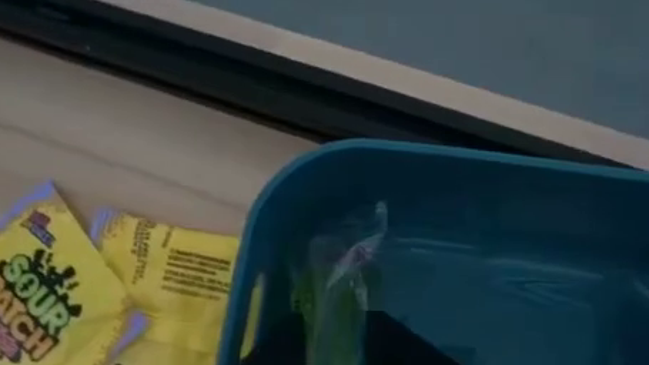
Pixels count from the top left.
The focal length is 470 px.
Is there more horizontal room between the yellow packet @ (14, 314) and the right edge of the photo than between it and the left edge?
1: no 2: yes
2: yes
To drag the yellow packet @ (14, 314) toward the middle of the image, which side of it do you hold, left or right?
1: left 2: right
2: right
